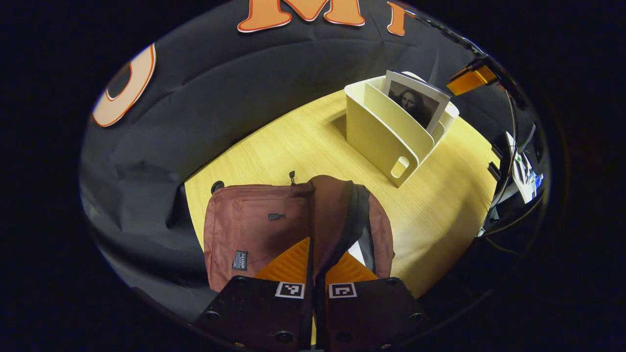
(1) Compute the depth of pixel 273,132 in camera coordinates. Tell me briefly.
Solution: Its depth is about 50.6 cm.
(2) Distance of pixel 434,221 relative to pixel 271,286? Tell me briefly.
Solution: Somewhere around 41.9 cm.
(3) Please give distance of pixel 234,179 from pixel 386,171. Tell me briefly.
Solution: Estimated: 43.8 cm.
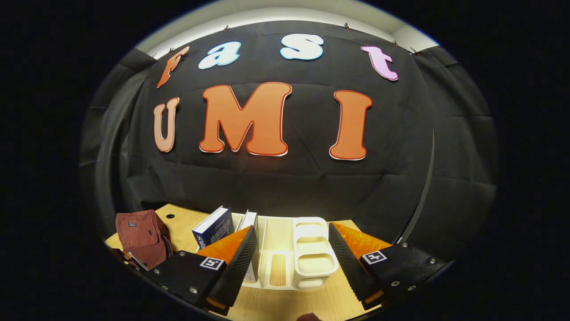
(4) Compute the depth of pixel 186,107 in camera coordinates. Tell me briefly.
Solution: Its depth is about 45.9 cm.
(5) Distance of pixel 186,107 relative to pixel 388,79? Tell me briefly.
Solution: Somewhere around 93.0 cm.
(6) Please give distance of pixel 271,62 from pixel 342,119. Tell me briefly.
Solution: Estimated: 38.9 cm.
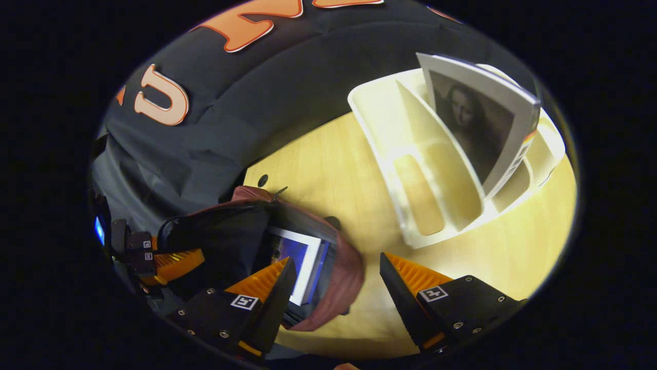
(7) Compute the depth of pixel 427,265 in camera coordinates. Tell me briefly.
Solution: Its depth is about 21.6 cm.
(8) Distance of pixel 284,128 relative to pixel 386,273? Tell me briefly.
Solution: Somewhere around 49.2 cm.
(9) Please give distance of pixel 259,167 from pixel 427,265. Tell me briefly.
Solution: Estimated: 63.5 cm.
